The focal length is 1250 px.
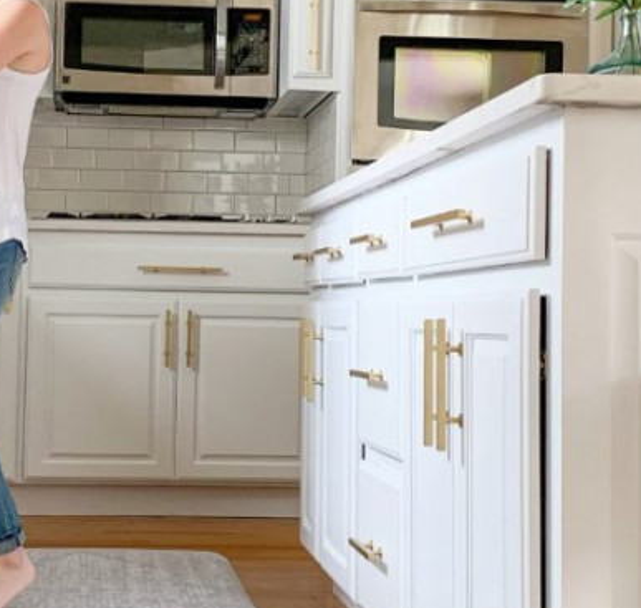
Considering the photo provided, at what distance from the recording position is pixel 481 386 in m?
1.69

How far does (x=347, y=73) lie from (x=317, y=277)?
1.42m

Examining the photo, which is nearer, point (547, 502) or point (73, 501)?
point (547, 502)

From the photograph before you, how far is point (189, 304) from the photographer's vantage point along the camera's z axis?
385 cm

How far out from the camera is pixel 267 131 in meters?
4.58

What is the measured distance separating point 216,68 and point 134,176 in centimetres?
57

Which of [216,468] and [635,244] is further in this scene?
[216,468]

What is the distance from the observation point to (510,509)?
1551mm

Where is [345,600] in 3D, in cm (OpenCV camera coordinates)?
(5, 65, 275)

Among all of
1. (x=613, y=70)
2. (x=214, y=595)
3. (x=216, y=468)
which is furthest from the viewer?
(x=216, y=468)

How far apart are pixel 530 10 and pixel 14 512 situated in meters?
2.52

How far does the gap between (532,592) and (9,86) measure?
154cm

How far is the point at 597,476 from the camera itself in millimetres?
1413

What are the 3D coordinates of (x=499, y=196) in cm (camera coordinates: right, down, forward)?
(22, -13, 161)

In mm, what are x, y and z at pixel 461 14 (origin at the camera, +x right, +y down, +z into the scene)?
(452, -943, 4174)

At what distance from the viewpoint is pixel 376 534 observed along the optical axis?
2.27 meters

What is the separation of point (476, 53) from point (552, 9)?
0.29 m

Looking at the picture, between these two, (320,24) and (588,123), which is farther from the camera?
(320,24)

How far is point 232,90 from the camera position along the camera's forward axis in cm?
417

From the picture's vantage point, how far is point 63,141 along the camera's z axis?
14.5ft

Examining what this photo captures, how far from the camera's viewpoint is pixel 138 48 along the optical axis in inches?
162

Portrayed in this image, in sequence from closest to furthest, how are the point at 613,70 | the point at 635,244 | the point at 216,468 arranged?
the point at 635,244
the point at 613,70
the point at 216,468

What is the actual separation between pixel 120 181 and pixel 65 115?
1.00 feet
